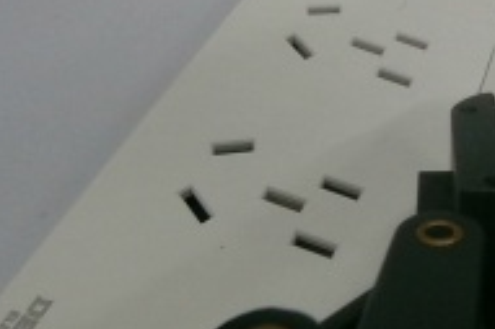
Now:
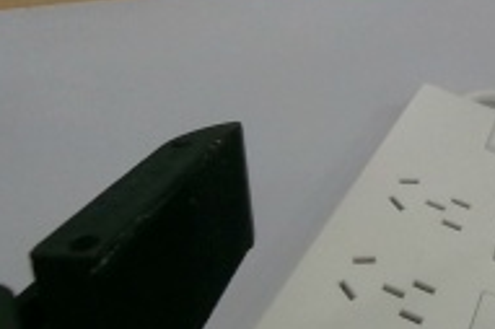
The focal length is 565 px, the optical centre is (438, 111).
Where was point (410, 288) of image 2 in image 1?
[392, 43]
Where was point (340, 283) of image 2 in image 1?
[289, 38]
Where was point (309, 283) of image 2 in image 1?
[243, 39]
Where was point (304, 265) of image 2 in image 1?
[235, 17]
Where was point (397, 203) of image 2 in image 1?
out of view
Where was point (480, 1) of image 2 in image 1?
out of view
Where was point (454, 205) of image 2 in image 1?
out of view
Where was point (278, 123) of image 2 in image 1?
out of view
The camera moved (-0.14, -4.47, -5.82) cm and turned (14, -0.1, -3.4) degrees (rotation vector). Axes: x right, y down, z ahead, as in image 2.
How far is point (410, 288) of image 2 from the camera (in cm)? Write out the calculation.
In image 1: (392, 43)
Lens distortion: small
With the camera's turn undone = (392, 43) rotated by (-14, 0.1, 3.4) degrees = (393, 179)
Disparity in y = 179 - 288 = -109 px
Pixels from centre = 179 - 111 = 68 px
Depth = (focal length · move down - pixels from centre · move ahead) / disparity = (565 · (-4.47) - 68 · (-5.82)) / (-109) = (-2525.55 - (-395.76)) / (-109) = -2129.79 / (-109) = 19.5 cm
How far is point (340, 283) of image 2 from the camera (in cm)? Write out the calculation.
In image 1: (289, 38)
Lens distortion: small
With the camera's turn undone = (289, 38) rotated by (-14, 0.1, 3.4) degrees = (291, 168)
Disparity in y = 168 - 283 = -115 px
Pixels from centre = 168 - 111 = 57 px
Depth = (focal length · move down - pixels from centre · move ahead) / disparity = (565 · (-4.47) - 57 · (-5.82)) / (-115) = (-2525.55 - (-331.74)) / (-115) = -2193.81 / (-115) = 19.1 cm
